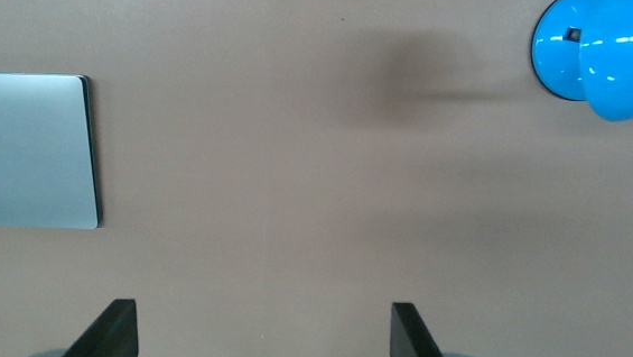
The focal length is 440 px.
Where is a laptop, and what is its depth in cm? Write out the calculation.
Pixel: (14, 134)
Edges: (17, 74), (17, 225)
Size in the image = 225 - 74 = 151 px
Actual size ~ 21.0 cm
Distance from the camera = focal length * actual size / size in the image = 440 * 21.0 / 151 = 61.2 cm
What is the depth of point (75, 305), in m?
0.641
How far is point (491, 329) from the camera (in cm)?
64.1
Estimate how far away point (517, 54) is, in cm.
55.1
